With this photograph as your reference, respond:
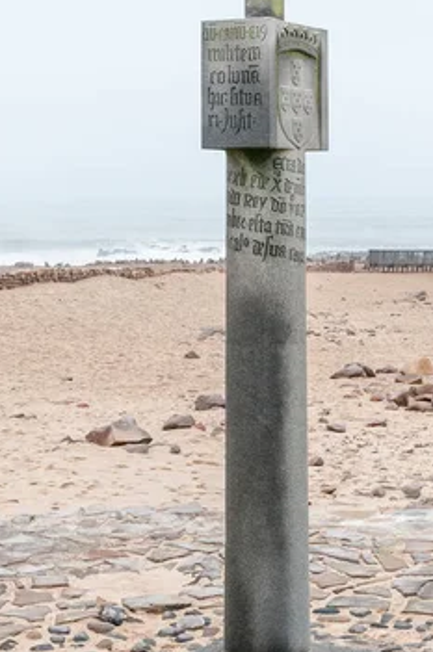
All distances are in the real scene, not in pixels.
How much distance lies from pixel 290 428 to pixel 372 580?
2453 millimetres

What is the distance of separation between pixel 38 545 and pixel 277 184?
4.07m

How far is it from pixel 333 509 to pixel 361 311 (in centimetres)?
1623

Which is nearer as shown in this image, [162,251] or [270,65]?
[270,65]

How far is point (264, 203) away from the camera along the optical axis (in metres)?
5.34

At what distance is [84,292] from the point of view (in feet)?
81.2

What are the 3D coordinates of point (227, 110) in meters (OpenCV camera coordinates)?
(0.05, -0.93, 5.27)

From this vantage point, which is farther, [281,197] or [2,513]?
[2,513]

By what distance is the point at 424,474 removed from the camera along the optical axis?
1061 centimetres

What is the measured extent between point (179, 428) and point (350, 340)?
25.3 ft

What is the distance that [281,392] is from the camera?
17.7ft

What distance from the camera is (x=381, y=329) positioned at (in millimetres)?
22063

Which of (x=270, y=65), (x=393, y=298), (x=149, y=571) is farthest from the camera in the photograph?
(x=393, y=298)

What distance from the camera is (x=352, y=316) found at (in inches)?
954

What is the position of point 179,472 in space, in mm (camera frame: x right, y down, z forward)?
(-323, 1285, 10885)

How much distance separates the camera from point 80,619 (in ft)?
22.7

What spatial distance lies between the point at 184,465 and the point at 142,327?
10309 mm

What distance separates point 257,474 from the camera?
5451 mm

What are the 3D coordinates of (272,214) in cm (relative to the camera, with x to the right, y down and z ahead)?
(24, -49, 534)

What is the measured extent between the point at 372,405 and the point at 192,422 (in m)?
2.36

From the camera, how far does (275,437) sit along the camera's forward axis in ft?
17.8

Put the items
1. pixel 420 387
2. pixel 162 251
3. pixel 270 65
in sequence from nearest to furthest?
pixel 270 65 → pixel 420 387 → pixel 162 251
